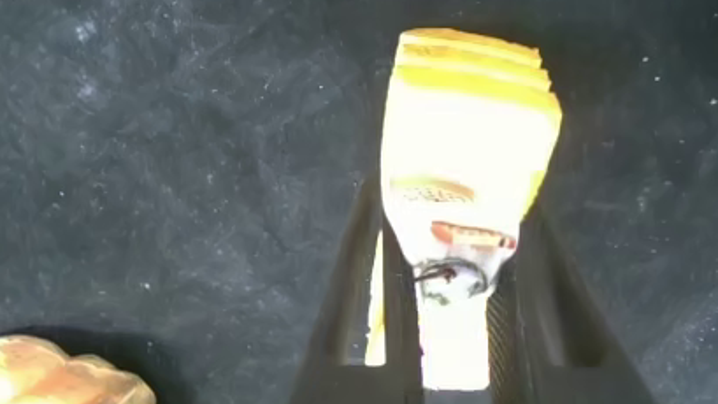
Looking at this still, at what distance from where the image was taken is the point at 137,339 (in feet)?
0.530

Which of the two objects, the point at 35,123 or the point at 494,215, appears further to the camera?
the point at 35,123

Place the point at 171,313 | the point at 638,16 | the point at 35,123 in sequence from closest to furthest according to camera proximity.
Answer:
the point at 638,16
the point at 35,123
the point at 171,313

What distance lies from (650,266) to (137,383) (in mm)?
142

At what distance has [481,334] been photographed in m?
0.111

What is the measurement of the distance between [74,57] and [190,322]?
7.3cm

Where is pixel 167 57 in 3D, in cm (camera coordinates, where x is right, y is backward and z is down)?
(-3.7, -11.3, -2.8)

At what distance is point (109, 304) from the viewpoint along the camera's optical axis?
0.154m

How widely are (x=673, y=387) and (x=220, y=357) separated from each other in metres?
0.127

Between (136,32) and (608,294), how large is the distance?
12.0cm

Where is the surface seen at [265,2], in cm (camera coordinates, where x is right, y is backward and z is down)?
(-1.7, -10.6, -3.6)

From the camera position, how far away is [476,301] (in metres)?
0.105

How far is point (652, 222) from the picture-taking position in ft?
0.406

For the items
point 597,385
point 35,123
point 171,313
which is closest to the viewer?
point 597,385

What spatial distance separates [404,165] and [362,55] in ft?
0.095

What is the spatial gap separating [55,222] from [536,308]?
0.370ft

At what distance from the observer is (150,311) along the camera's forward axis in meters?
0.155

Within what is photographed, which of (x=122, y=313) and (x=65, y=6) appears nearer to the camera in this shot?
(x=65, y=6)

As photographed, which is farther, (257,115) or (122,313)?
(122,313)

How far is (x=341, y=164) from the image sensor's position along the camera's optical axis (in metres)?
0.123

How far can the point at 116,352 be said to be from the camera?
6.51 inches

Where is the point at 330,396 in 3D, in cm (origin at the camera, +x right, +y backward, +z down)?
(-0.4, -8.1, 2.8)

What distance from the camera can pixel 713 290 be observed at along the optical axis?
13.1 cm
